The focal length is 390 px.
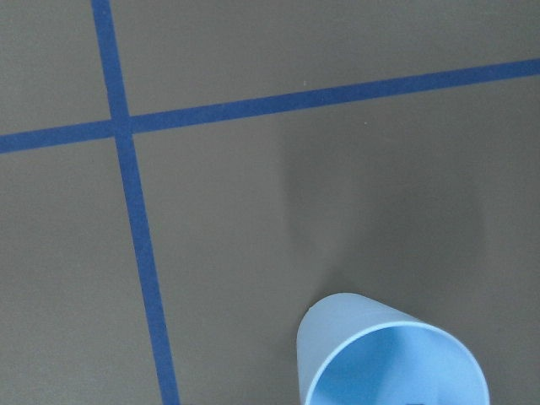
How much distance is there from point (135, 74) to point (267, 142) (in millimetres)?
84

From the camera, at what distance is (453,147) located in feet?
0.800

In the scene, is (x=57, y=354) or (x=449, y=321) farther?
(x=449, y=321)

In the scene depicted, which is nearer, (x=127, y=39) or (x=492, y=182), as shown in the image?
(x=127, y=39)

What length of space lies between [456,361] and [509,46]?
7.63 inches

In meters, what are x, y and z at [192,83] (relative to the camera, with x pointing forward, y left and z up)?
(0.227, 0.045, 0.070)

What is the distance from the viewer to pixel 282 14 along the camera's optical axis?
9.06 inches

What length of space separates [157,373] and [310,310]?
99 mm

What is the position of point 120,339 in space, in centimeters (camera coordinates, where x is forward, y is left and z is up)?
(23.1, 8.9, -8.0)

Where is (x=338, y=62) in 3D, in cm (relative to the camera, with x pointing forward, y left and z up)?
(23.5, -4.1, 8.5)

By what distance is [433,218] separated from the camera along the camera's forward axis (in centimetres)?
24.5

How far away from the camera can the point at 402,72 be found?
0.239 meters

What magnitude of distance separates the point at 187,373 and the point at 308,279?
0.092 meters

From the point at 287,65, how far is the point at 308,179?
0.069 metres

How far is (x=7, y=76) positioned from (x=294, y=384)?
0.246 m

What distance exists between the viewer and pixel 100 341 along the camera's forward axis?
0.756 ft

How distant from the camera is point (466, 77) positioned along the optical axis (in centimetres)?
24.2

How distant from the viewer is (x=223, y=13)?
0.745 ft

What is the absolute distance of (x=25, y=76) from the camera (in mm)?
219

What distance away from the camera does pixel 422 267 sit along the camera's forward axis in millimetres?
246

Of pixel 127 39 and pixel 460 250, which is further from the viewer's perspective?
pixel 460 250
